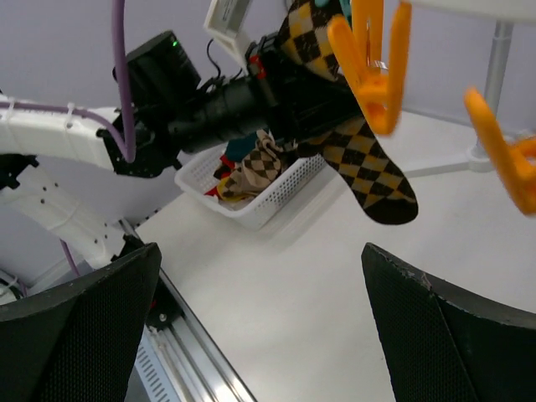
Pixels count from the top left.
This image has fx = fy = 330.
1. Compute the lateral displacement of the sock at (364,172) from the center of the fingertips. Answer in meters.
right by 0.113 meters
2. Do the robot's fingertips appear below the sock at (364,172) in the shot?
yes
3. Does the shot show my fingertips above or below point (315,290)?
above
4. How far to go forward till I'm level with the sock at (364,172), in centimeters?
18.4 centimeters
